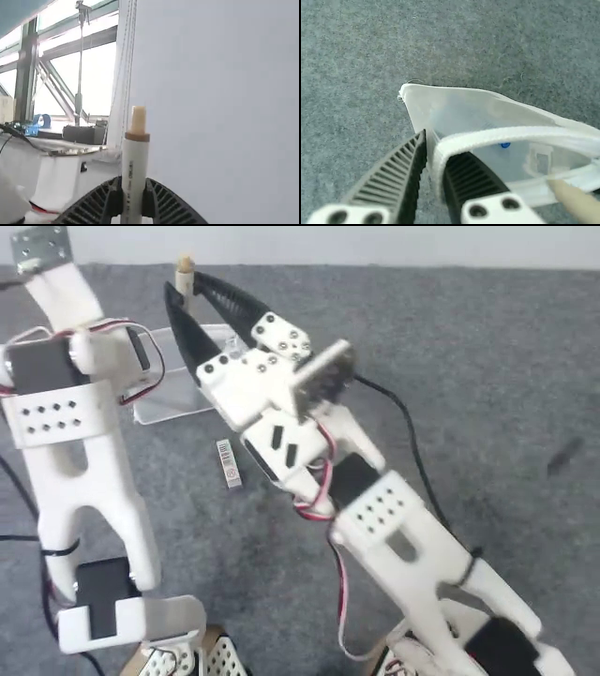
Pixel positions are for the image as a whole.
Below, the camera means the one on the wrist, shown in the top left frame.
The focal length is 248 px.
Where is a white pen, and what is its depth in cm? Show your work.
Position in the image: (132, 155)
Edge pixels: (121, 184), (145, 186)
Size in pixels = √((145 - 121)² + (186 - 184)²) = 24 px
Actual size ≈ 1.1 cm
Depth = focal length × actual size / size in pixels = 248 × 1.1 / 24 = 11.4 cm
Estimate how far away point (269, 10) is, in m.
0.434
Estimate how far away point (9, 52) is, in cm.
129.8
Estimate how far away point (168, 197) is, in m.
0.113
